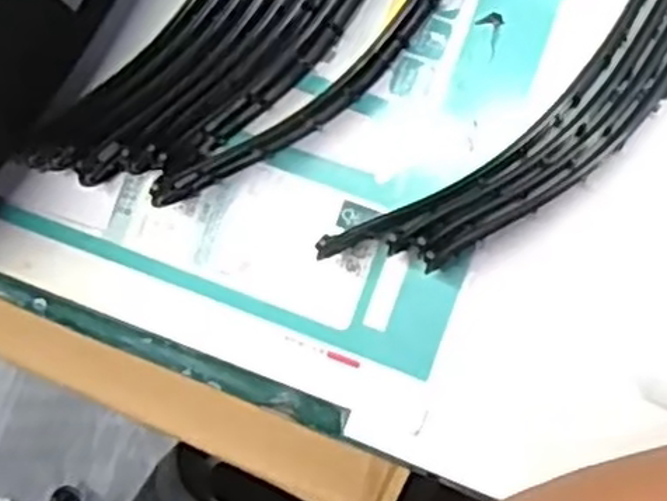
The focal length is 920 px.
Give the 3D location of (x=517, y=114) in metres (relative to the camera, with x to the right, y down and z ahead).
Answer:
(0.078, -0.057, 0.373)

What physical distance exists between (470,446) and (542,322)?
0.058 m

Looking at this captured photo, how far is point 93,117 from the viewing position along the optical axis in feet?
1.278

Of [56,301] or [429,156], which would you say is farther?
[56,301]

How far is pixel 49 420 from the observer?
532 millimetres

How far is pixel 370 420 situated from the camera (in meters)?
0.387

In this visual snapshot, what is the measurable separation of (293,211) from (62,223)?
10.1cm

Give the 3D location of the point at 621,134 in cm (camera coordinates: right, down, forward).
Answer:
(11.7, -4.7, 35.6)

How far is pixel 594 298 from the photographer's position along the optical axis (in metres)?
0.348

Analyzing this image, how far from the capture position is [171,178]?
383mm

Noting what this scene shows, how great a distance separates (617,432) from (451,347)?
74mm

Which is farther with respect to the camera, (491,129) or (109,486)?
(109,486)

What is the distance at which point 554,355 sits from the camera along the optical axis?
35.5 centimetres

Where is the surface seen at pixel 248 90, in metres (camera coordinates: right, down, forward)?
(-0.032, -0.066, 0.380)

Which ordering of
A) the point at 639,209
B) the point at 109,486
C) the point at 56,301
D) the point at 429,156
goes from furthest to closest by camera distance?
the point at 109,486 > the point at 56,301 > the point at 429,156 > the point at 639,209

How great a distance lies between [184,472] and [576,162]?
23.0 centimetres

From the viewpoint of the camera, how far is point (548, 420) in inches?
14.01

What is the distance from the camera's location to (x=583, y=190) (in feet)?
1.178

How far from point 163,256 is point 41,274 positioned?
54mm

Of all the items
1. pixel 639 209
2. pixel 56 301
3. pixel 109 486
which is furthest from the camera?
pixel 109 486

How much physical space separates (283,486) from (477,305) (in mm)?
123

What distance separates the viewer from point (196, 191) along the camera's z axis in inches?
15.86
